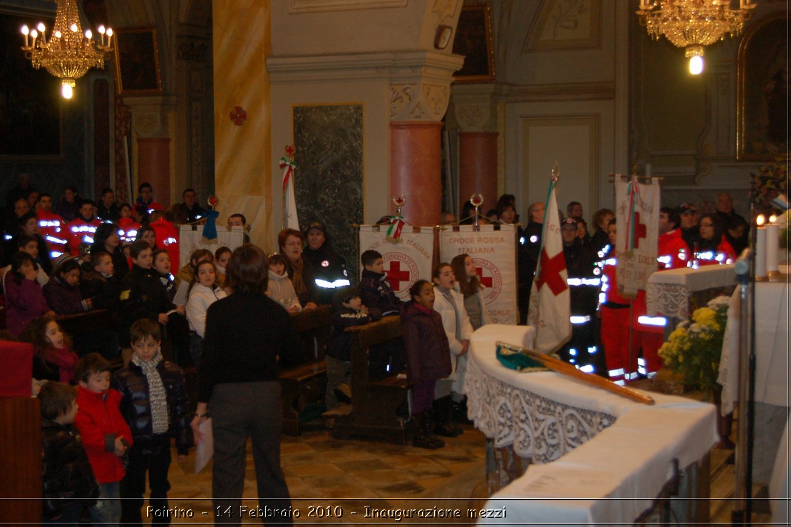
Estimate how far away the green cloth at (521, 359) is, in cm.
434.4
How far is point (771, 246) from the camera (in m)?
5.72
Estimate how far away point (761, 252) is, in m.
5.73
